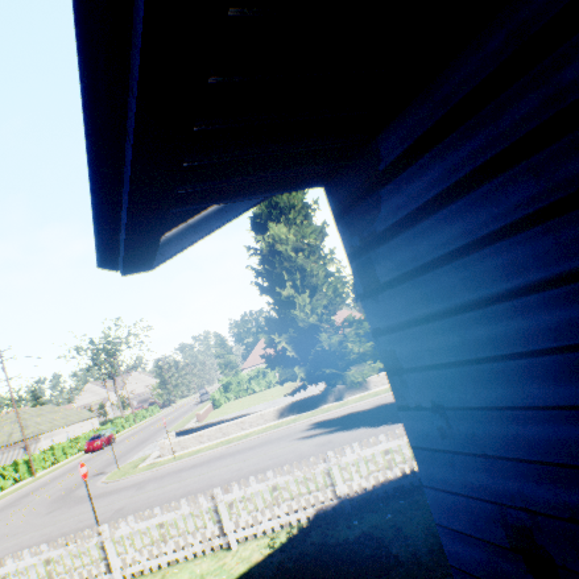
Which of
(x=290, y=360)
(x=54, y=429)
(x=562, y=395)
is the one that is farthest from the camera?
(x=54, y=429)

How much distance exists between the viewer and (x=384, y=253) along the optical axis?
7.56 feet

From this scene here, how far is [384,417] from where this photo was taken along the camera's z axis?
1644 cm

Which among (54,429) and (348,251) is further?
(54,429)

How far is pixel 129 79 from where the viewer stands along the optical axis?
1165 mm

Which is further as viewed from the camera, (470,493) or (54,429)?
(54,429)

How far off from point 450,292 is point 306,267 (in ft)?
75.4

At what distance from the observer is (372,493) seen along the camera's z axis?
8585 mm

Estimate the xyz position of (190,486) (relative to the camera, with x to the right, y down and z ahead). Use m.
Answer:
(-3.64, 7.24, 14.52)

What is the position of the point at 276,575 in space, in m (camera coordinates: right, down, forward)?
(-0.21, 4.84, 6.60)

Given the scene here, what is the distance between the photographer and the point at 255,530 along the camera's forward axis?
8257mm

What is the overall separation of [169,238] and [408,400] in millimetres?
1719

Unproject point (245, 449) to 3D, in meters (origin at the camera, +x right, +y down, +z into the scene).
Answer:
(-1.98, 7.28, 18.36)

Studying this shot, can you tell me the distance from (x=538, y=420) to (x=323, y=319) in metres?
22.6

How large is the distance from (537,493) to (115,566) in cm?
908

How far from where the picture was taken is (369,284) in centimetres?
246

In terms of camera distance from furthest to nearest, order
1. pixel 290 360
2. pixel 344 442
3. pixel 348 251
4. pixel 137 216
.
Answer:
pixel 290 360 > pixel 344 442 > pixel 348 251 > pixel 137 216

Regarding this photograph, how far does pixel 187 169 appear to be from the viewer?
6.14 feet

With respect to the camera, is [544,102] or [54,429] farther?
[54,429]

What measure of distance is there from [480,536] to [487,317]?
1.17 metres

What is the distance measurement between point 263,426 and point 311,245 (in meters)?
10.8

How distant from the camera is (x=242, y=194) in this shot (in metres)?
2.34

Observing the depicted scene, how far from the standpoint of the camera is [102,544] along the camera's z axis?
799 cm
